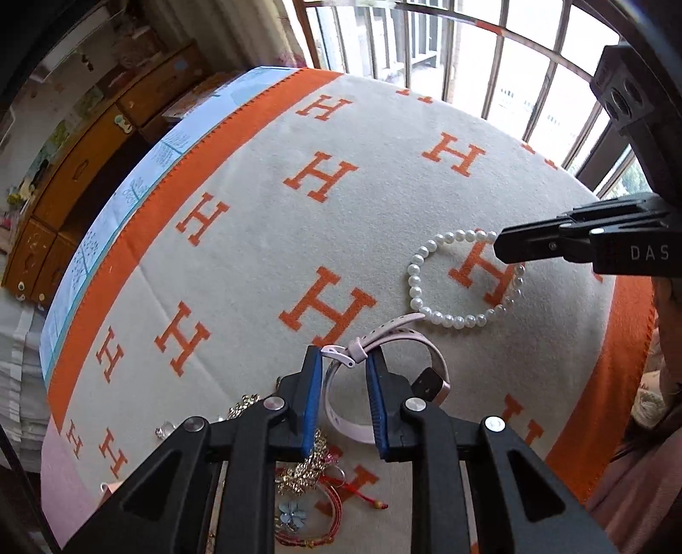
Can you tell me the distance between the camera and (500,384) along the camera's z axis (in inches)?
5.24

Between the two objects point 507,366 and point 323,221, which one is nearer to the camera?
point 507,366

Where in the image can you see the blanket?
(255, 239)

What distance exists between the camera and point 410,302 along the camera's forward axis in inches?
6.25

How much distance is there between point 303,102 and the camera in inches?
9.67

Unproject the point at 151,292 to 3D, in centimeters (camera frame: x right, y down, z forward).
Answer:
(-17.0, 0.3, 19.4)

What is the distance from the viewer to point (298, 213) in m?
0.19

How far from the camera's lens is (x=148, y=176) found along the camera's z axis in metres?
0.26

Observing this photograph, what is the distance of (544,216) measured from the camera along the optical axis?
16.1 centimetres

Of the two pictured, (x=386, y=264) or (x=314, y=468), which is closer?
(x=314, y=468)

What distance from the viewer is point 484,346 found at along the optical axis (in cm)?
14.3

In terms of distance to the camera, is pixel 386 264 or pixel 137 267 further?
pixel 137 267

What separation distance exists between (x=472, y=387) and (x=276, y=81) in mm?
417

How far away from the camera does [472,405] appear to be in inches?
5.22

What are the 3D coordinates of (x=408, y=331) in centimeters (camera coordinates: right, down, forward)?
(3.4, 2.1, 12.6)

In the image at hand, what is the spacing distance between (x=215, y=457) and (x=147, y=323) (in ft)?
0.59

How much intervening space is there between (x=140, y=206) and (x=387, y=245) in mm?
290

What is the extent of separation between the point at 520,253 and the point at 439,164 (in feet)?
0.35
